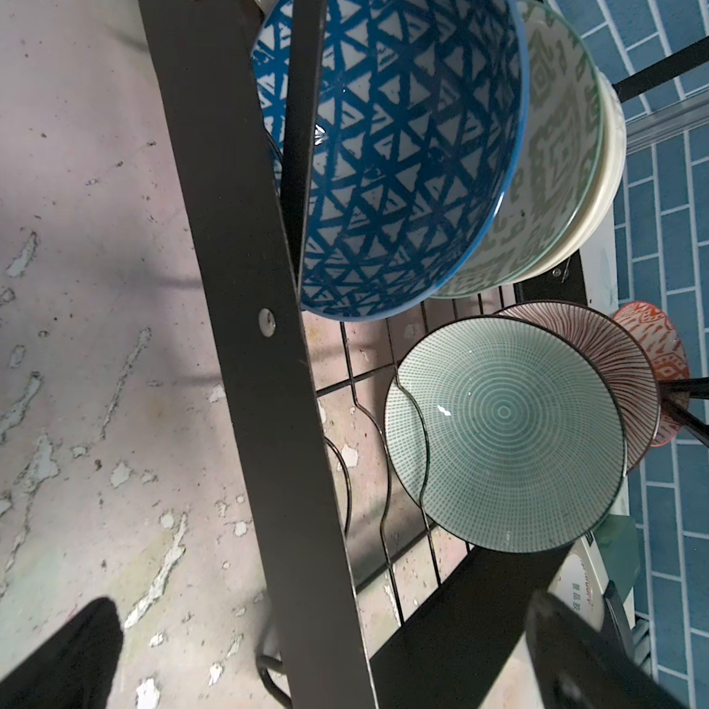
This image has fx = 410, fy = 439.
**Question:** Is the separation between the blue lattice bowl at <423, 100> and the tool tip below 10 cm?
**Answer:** no

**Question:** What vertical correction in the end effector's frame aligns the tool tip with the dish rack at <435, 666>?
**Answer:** 10.9 cm down

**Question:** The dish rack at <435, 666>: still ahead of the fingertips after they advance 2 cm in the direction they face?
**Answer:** yes

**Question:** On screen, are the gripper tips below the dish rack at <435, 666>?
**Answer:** no

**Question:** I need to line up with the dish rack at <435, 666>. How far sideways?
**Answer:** 5.5 cm to the right

